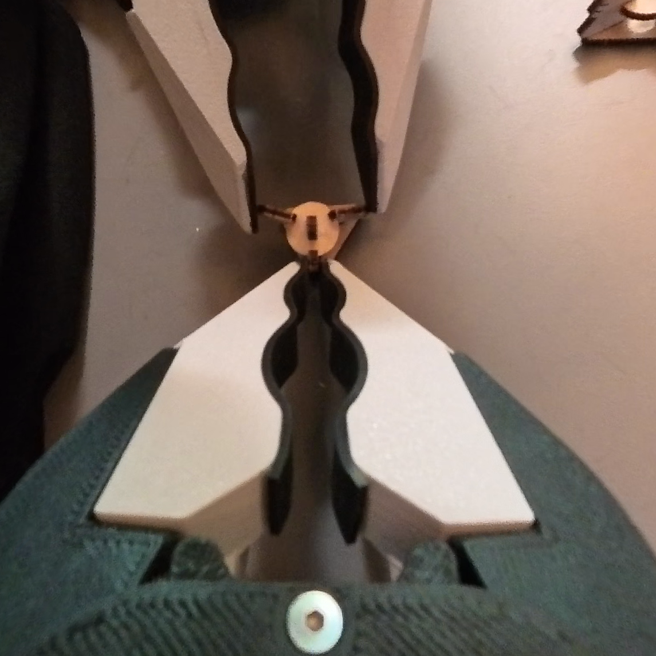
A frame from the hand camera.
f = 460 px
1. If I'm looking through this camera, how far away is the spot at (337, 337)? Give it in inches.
4.2 inches
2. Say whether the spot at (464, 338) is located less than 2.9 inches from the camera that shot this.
no
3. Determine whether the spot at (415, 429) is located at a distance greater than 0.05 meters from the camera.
yes
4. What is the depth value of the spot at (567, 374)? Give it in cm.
13.6 centimeters
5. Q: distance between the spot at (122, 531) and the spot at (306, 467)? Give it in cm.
10.0 centimeters
